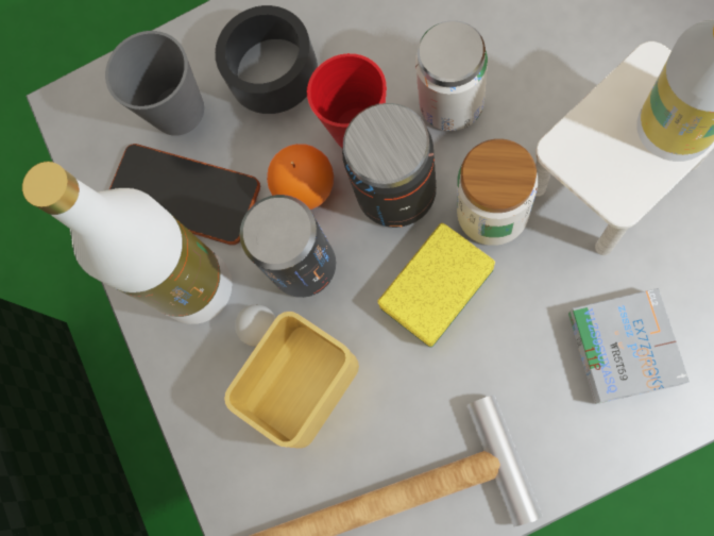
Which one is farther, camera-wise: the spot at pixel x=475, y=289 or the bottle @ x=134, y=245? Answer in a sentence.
The spot at pixel x=475, y=289 is farther.

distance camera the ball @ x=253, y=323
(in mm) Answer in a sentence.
The depth is 732 millimeters.

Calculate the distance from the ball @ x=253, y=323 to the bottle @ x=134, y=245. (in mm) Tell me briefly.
Roughly 179 millimeters.

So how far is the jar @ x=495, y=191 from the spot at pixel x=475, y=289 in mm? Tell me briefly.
112 millimeters

